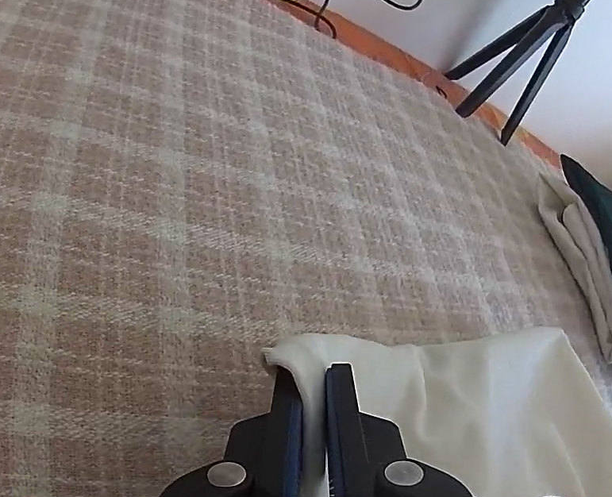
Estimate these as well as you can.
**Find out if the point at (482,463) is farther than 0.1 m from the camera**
yes

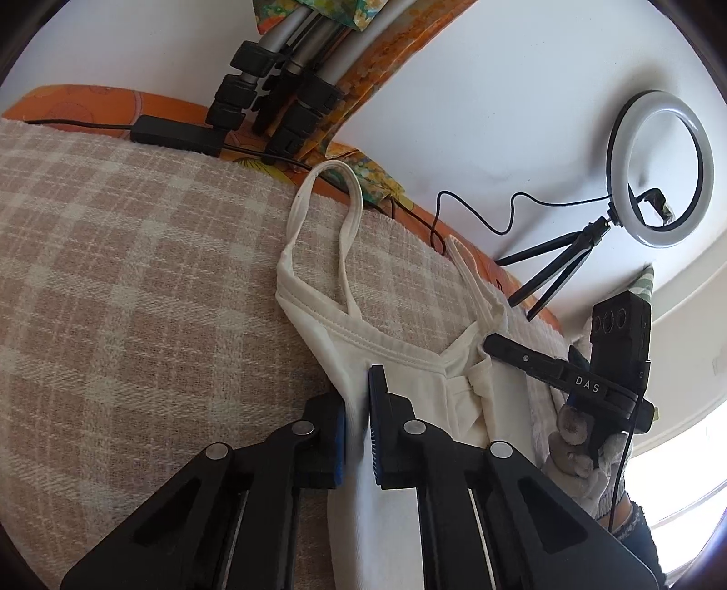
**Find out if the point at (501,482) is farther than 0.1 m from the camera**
no

